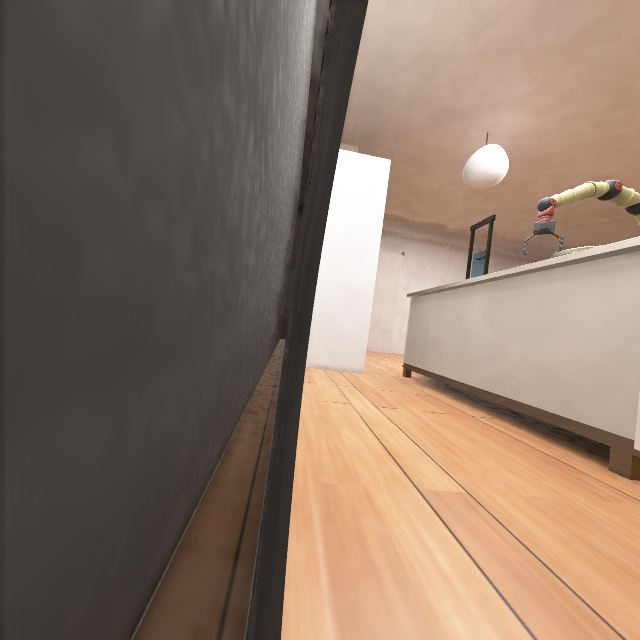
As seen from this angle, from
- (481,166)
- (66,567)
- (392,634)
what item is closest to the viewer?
(66,567)

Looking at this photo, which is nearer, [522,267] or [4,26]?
[4,26]

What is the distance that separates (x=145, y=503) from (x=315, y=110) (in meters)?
4.046

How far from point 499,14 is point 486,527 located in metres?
3.431

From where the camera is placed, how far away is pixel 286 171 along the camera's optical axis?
1.475 m

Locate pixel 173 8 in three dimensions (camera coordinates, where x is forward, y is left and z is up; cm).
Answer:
(20.7, 11.2, 23.8)

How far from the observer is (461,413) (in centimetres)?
144.8

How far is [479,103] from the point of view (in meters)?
2.941

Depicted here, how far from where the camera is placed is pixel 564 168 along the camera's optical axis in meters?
3.761

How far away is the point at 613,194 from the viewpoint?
60.39 inches

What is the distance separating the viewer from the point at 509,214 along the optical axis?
5.207 metres

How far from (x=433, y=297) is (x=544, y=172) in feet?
11.287

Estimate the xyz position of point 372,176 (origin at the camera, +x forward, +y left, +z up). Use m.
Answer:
(2.434, -0.472, 1.291)

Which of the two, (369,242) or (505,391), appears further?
(369,242)

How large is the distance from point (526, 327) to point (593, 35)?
109.50 inches

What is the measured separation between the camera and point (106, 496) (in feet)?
0.678

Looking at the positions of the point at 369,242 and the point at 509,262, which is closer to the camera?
the point at 369,242

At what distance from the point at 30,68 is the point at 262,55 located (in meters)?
0.582

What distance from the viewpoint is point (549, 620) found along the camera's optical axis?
0.368 metres

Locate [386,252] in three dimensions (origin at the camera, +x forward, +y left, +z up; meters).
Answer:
(5.939, -1.460, 1.481)

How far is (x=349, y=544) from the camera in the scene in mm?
454

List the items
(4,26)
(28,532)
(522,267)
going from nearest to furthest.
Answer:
(4,26), (28,532), (522,267)

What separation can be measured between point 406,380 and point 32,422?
8.011 feet
